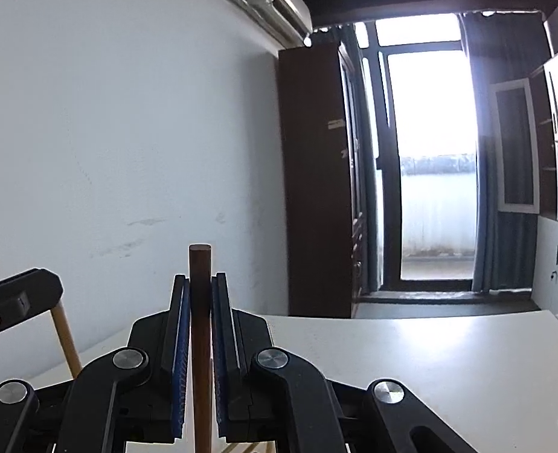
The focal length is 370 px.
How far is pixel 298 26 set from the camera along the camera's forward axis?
227.7 cm

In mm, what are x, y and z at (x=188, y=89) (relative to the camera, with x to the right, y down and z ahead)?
(-326, -514, 1295)

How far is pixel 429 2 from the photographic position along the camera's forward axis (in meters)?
2.379

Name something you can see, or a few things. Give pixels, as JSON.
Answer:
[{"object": "dark brown chopstick", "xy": [200, 409]}]

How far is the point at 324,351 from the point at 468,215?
2.642 meters

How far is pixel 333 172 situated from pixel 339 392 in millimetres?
2164

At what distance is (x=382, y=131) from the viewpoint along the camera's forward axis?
3022 mm

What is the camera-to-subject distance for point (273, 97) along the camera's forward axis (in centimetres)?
216.6

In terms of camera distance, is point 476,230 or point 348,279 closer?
point 348,279

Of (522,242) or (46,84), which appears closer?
(46,84)

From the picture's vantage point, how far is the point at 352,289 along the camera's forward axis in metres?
2.272

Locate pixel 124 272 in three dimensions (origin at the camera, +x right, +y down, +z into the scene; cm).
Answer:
(-43.0, 13.6, 98.2)

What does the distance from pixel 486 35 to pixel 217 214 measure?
259.3 cm

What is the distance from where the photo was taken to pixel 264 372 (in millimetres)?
77

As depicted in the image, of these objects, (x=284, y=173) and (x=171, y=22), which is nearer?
(x=171, y=22)

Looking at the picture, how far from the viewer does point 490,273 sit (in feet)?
8.729

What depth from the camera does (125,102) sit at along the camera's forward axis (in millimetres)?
977

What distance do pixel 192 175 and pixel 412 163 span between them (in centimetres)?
225.9
